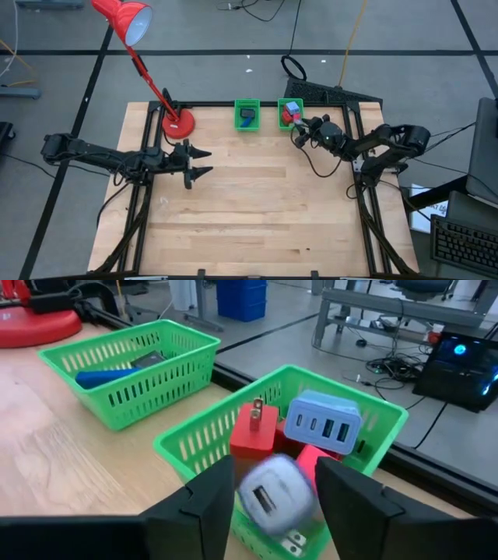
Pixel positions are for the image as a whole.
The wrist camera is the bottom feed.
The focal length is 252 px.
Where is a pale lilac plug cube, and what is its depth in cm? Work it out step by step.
Pixel: (271, 491)
Opposite edges: (248, 514), (306, 478)
Apparent span = sqrt((306 - 248)^2 + (514 - 478)^2) = 68 px
Actual span ≈ 3.4 cm
Distance = focal length * actual span / apparent span = 252 * 3.4 / 68 = 12.6 cm
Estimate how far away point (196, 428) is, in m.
0.174
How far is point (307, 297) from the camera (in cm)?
420.3
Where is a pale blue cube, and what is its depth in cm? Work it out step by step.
Pixel: (323, 424)
Opposite edges: (289, 410), (359, 431)
Apparent span = sqrt((359 - 289)^2 + (431 - 410)^2) = 73 px
Actual span ≈ 4.7 cm
Distance = focal length * actual span / apparent span = 252 * 4.7 / 73 = 16.2 cm
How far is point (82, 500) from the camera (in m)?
0.191
